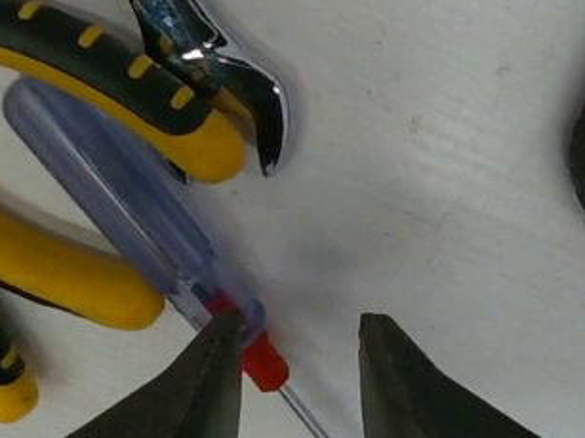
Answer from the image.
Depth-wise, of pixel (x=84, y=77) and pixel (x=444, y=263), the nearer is pixel (x=84, y=77).
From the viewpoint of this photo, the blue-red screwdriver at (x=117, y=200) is 6 inches away.
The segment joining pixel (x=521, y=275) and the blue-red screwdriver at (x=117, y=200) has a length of 3 inches.
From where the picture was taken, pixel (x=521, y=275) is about 6 inches away.
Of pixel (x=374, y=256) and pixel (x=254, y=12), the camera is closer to pixel (x=254, y=12).
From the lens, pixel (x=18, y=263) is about 6 inches away.
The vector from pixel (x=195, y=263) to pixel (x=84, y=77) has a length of 2 inches.
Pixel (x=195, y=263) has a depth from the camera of 6 inches.
